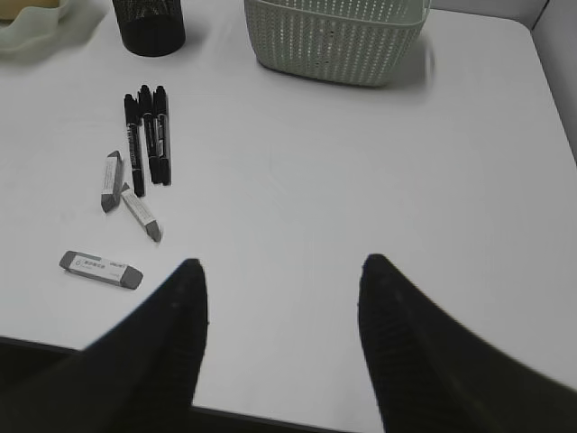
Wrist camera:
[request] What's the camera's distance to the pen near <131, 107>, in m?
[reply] About 0.461 metres.
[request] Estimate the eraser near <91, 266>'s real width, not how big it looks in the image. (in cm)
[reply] About 1.7 centimetres.
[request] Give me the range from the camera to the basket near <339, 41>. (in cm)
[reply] About 46.7 centimetres.
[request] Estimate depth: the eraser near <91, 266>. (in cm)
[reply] About 35.1 centimetres.
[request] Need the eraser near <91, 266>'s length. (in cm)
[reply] About 6.4 centimetres.
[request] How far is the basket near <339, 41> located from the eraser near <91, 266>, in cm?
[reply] About 32.4 centimetres.
